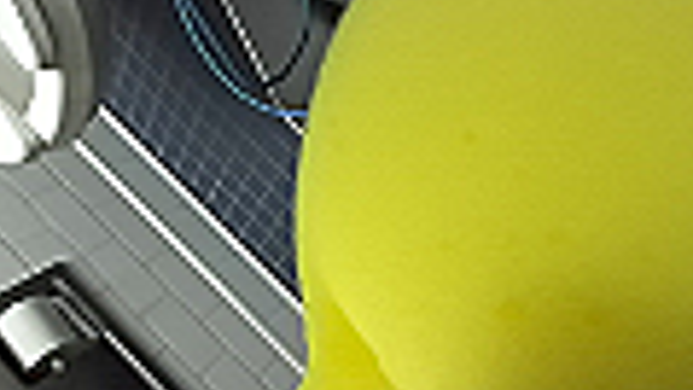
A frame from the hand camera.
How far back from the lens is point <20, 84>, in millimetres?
Looking through the camera, point <20, 84> is about 635 mm away.
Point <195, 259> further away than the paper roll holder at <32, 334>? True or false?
true
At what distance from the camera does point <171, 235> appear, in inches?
Measured from the camera, point <171, 235> is 41.1 in away.
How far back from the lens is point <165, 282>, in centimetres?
The depth of point <165, 282> is 98.8 cm.
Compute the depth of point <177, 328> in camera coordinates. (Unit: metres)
The estimated depth of point <177, 328> from the camera is 0.946 m.
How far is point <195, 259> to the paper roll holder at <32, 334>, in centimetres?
As the crow flies, point <195, 259> to the paper roll holder at <32, 334> is 29.1 cm.
